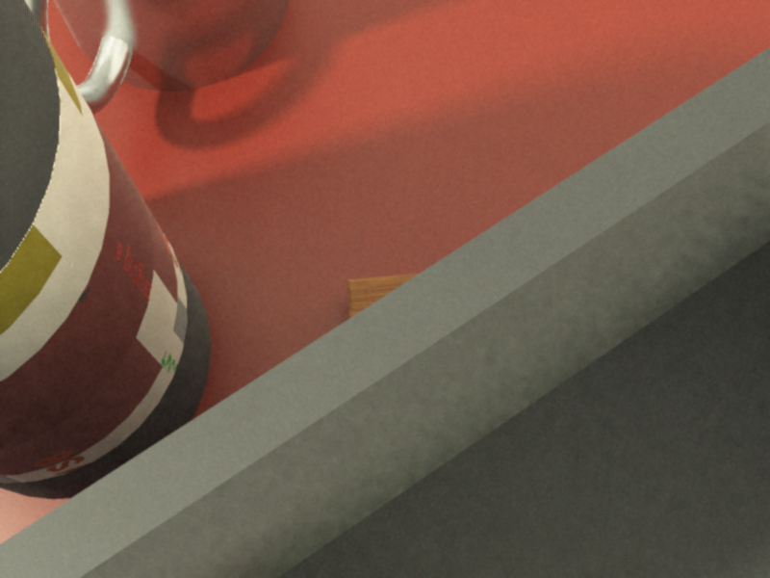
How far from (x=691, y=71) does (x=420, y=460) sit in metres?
0.174

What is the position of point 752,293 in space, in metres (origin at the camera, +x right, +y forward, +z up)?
(0.115, 0.327, -0.001)

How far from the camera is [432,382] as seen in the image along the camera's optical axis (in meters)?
0.178

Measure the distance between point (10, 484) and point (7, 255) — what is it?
0.418 feet

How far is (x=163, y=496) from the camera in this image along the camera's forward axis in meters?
0.144

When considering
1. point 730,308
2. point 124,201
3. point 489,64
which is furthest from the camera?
point 489,64

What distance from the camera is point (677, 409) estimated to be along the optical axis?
1.036 feet

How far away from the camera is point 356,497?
25.2 centimetres

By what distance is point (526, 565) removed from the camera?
0.992ft

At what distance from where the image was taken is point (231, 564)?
221mm

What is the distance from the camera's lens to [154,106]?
1.152ft

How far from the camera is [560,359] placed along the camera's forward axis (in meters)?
0.264

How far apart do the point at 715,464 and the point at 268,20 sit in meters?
0.200

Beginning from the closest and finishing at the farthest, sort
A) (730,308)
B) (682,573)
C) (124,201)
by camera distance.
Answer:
(124,201) < (682,573) < (730,308)

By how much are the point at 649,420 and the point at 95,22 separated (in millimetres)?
206

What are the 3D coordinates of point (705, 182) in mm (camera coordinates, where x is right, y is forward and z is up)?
(53, 172, 18)

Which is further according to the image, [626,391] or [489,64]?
[489,64]

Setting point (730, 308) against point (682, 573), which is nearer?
point (682, 573)

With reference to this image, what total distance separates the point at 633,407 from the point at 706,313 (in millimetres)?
39

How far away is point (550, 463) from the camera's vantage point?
1.021 feet

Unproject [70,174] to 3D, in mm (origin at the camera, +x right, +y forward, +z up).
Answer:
(-55, 184, 20)

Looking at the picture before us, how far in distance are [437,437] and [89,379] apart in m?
0.081
